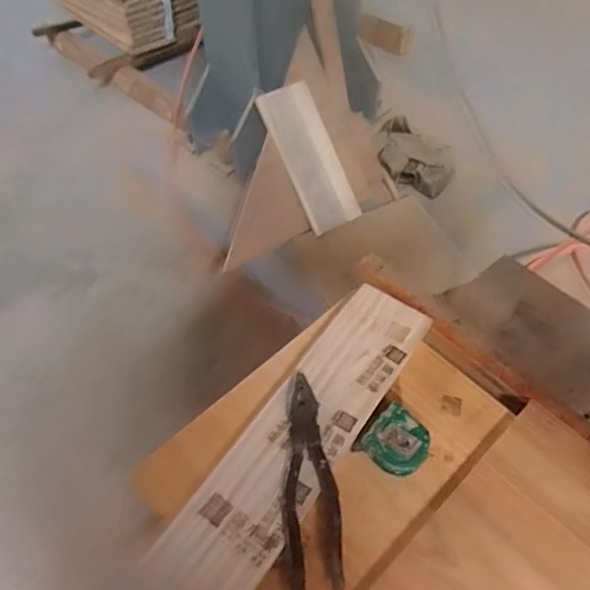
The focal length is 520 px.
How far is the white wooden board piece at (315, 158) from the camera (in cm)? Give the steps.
Endpoints: (279, 88), (341, 225)
Real size ~ 37.9 cm
Size in the image = sqrt((341 - 279)**2 + (225 - 88)**2) = 150 px
Depth = focal length * real size / size in the image = 520 * 37.9 / 150 = 131.4 cm
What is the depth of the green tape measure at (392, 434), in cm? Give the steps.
Endpoints: (373, 420), (425, 460)
Real size ~ 6.4 cm
Size in the image = sqrt((425 - 373)**2 + (460 - 420)**2) = 66 px
Depth = focal length * real size / size in the image = 520 * 6.4 / 66 = 50.4 cm
